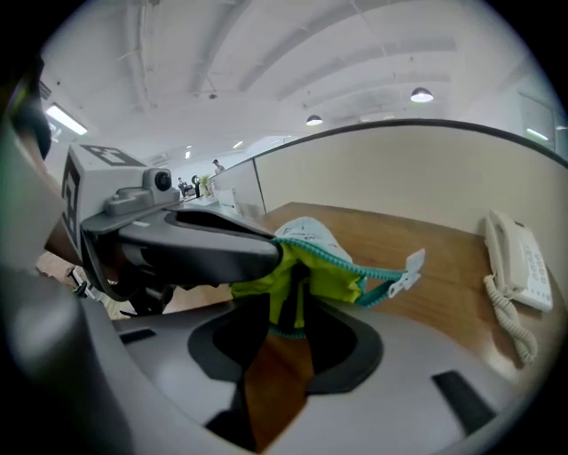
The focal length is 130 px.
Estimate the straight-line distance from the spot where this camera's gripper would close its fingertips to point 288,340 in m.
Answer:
0.087

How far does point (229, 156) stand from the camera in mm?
4003

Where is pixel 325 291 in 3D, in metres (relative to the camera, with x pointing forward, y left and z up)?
(0.093, -0.029, -0.048)

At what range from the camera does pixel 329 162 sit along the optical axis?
0.430m

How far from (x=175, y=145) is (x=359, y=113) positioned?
6.147m

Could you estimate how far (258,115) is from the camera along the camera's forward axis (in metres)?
3.305

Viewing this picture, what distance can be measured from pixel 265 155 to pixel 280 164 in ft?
0.412

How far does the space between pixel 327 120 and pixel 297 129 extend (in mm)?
1351

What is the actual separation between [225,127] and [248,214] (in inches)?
144.25

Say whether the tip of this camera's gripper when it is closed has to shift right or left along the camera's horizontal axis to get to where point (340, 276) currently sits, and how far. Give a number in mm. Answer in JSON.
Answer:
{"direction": "right", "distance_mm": 45}

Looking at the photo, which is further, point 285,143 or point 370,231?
point 285,143

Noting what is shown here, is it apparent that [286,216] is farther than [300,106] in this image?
No

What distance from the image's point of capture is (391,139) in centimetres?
26.3

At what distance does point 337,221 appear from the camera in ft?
1.249

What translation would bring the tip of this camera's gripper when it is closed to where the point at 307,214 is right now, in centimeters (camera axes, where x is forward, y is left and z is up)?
(36.5, -8.2, 10.0)

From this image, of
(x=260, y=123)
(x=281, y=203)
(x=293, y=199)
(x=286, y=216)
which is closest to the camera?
(x=286, y=216)

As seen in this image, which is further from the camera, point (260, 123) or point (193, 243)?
point (260, 123)

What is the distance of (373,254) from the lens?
231mm

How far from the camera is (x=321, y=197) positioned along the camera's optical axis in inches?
20.52

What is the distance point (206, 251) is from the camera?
62 mm

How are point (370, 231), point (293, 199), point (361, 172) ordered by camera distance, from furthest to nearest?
point (293, 199)
point (361, 172)
point (370, 231)

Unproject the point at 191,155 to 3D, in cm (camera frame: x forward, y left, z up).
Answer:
(326.9, 289.8, 218.3)

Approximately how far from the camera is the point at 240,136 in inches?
138.07

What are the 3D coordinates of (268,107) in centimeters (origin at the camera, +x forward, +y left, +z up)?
(321.4, 55.0, 365.1)

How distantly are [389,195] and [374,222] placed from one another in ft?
0.327

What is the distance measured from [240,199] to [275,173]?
578 millimetres

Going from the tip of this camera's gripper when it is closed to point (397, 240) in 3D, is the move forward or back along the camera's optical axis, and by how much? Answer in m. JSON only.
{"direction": "forward", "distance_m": 0.140}
